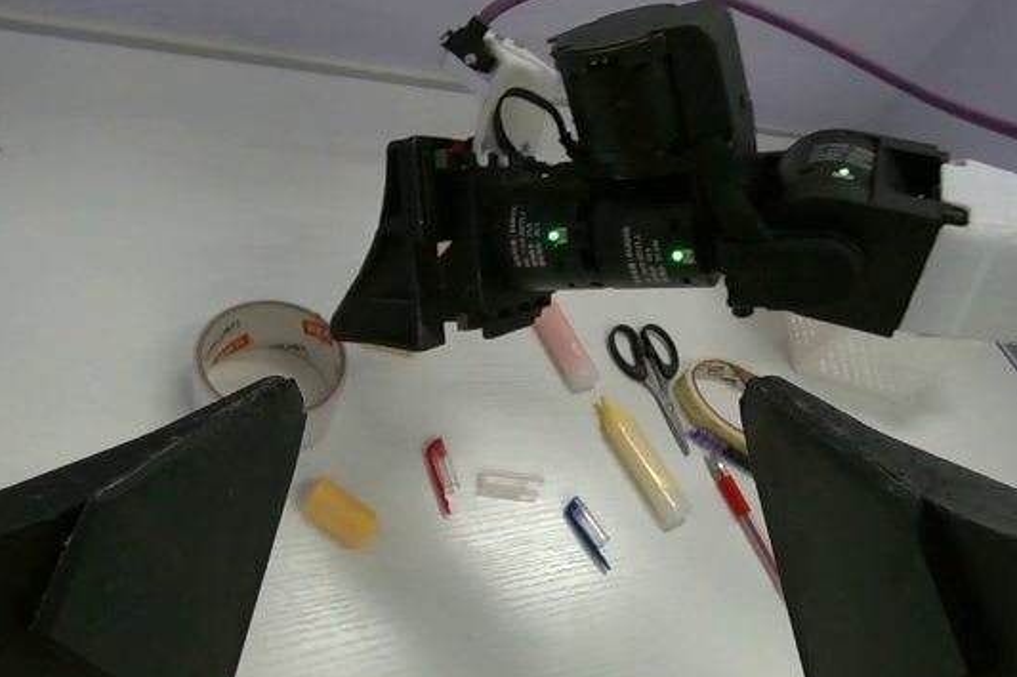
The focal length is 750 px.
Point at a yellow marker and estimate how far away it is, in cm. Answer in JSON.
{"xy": [655, 483], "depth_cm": 50.7}
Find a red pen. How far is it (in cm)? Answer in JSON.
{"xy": [443, 477], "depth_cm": 45.8}
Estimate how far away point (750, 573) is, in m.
0.503
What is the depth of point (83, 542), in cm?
8.2
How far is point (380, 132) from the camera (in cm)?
64.6
